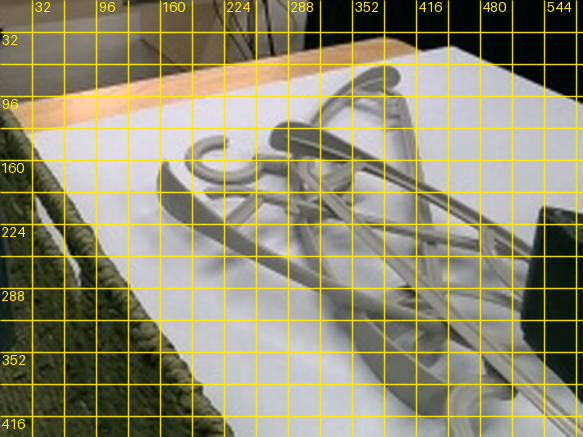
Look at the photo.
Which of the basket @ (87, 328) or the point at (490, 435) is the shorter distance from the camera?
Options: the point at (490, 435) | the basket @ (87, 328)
the basket @ (87, 328)
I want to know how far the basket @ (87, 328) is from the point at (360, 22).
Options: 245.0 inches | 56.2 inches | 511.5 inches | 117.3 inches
56.2 inches
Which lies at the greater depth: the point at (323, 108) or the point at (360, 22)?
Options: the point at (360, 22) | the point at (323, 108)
the point at (360, 22)
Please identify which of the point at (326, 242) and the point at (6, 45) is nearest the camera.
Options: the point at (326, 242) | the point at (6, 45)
the point at (326, 242)
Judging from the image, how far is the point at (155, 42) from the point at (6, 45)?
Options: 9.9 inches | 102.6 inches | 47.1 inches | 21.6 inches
21.6 inches
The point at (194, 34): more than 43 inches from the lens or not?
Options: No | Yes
Yes
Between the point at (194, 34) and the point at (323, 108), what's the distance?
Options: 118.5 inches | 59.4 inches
59.4 inches
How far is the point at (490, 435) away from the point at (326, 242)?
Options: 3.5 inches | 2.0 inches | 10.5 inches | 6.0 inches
6.0 inches
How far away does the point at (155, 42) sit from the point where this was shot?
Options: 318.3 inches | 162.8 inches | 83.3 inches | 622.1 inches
83.3 inches
